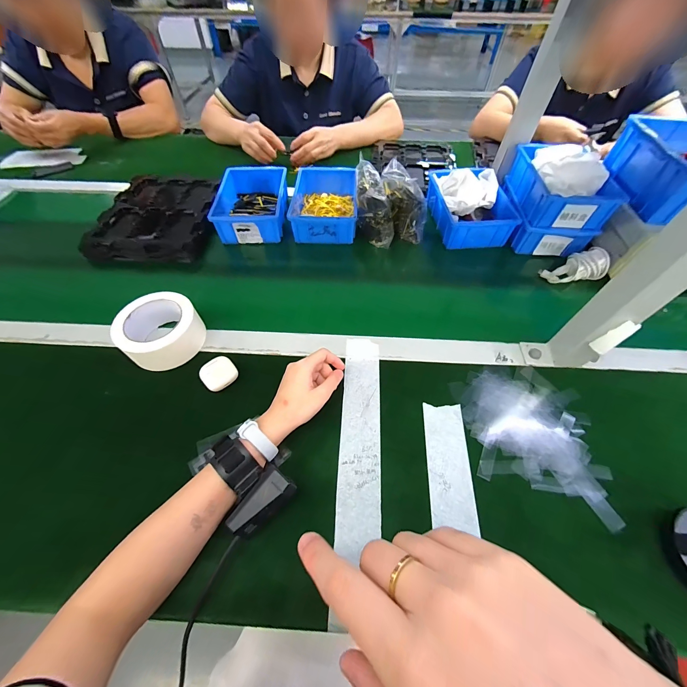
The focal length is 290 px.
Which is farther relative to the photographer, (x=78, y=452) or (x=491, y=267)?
(x=491, y=267)

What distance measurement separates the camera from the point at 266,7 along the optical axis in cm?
76.3

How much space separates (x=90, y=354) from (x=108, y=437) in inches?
4.69

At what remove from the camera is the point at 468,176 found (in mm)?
627

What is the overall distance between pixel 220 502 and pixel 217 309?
0.608 metres

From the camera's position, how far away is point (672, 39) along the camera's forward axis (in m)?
0.762

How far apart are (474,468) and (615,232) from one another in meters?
0.513

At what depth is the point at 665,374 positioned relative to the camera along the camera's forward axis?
453 mm

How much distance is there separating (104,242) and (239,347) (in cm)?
40.9

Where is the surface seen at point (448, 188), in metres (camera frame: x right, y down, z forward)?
(0.226, -0.334, 0.630)

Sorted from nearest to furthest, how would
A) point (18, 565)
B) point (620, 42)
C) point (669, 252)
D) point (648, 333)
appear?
point (669, 252) → point (18, 565) → point (648, 333) → point (620, 42)

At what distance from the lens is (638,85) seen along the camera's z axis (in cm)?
85.3

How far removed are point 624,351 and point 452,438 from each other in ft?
1.082

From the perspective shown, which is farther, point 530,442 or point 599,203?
point 599,203

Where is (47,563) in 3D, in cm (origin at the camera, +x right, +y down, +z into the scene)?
(-33.7, 25.1, 33.3)

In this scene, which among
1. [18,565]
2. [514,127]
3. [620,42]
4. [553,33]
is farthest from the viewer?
[620,42]

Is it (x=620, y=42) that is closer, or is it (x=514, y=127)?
(x=514, y=127)

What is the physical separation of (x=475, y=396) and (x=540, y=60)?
62.2cm

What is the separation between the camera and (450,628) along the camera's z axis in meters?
0.099

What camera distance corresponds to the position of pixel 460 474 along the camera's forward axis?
1.175ft

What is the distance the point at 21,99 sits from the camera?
937 mm

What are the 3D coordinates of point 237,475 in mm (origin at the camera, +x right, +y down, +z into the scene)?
(-114, 143, 316)

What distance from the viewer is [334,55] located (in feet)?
2.855
